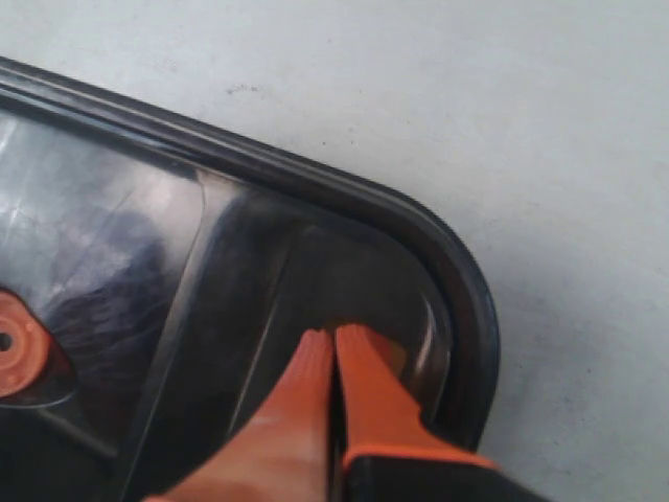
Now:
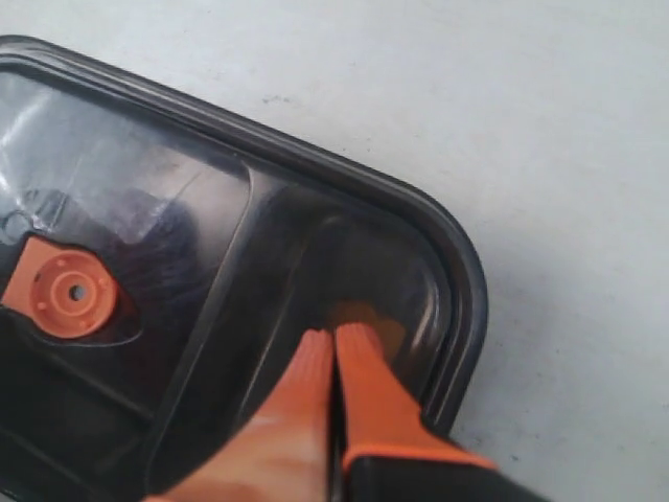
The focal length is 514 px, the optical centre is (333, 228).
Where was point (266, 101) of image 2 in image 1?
[230, 92]
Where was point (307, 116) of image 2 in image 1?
[279, 107]
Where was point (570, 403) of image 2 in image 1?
[605, 432]
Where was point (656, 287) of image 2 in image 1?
out of view
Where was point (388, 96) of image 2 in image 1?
[371, 77]
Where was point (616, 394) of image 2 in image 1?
[660, 420]
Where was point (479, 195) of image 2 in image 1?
[484, 188]
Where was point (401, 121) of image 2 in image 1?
[388, 106]
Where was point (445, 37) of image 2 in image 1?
out of view
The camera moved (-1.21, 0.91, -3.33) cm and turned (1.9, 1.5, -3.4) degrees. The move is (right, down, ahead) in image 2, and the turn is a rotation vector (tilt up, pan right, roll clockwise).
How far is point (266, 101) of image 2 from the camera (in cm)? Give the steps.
Match in image 1: (230, 92)
Lens distortion: small
Without the rotation = (230, 92) rotated by (-1.9, -1.5, 3.4) degrees = (225, 103)
Disparity in x = 225 − 266 = -41 px
Pixels from centre = 225 − 333 = -108 px
Depth = (focal length × move right − pixels from centre × move ahead) ÷ disparity = (514 × (-1.21) − (-108) × (-3.33)) ÷ (-41) = (-621.94 − 359.64) ÷ (-41) = -981.58 ÷ (-41) = 23.9 cm
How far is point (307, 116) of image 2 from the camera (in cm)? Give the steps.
Match in image 1: (279, 107)
Lens distortion: small
Without the rotation = (279, 107) rotated by (-1.9, -1.5, 3.4) degrees = (273, 121)
Disparity in x = 273 − 307 = -34 px
Pixels from centre = 273 − 333 = -60 px
Depth = (focal length × move right − pixels from centre × move ahead) ÷ disparity = (514 × (-1.21) − (-60) × (-3.33)) ÷ (-34) = (-621.94 − 199.8) ÷ (-34) = -821.74 ÷ (-34) = 24.2 cm
